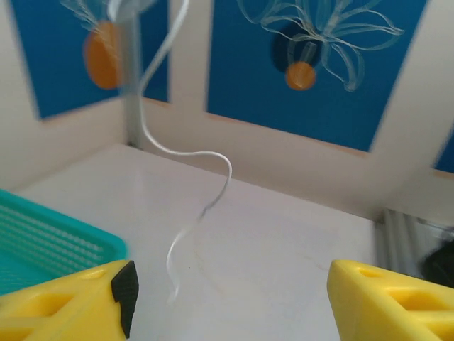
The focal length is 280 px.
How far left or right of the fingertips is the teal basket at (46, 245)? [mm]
Left 259 mm.

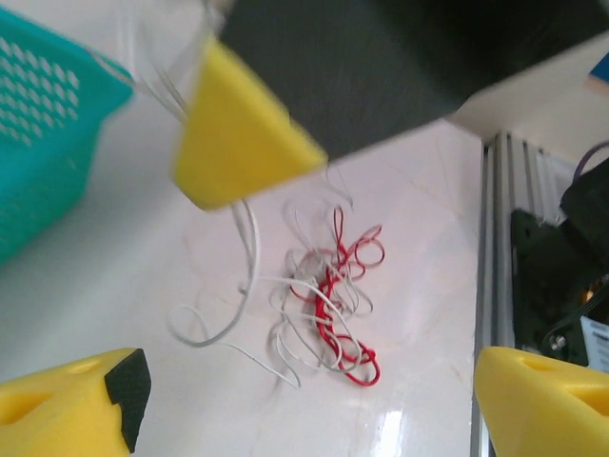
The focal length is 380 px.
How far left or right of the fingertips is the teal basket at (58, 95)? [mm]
Left 182 mm.

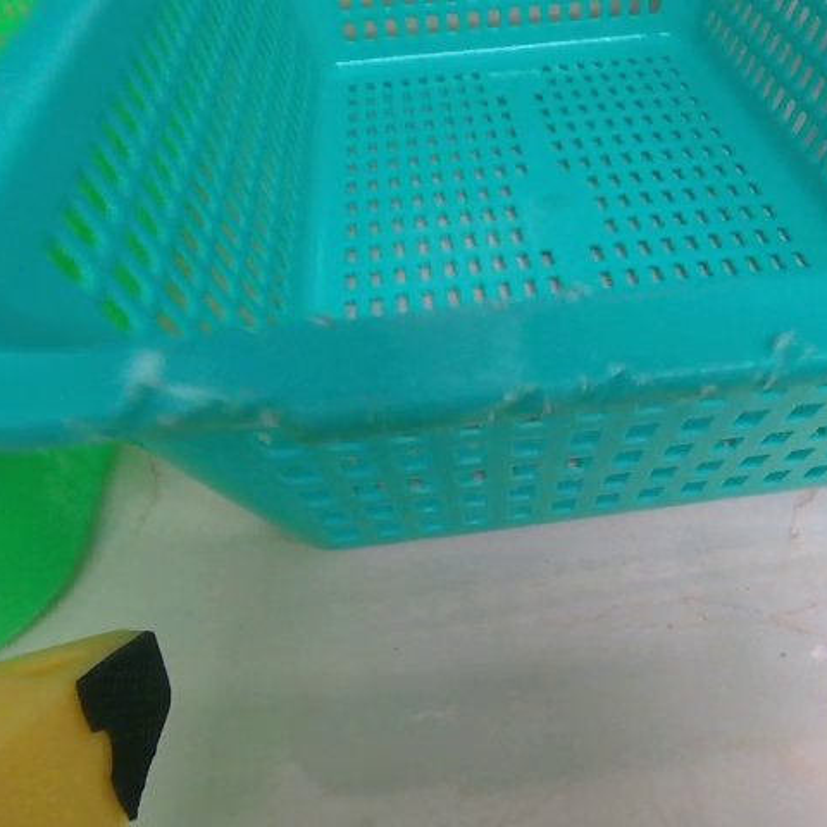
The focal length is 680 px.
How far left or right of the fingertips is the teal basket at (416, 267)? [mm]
Left 29 mm.

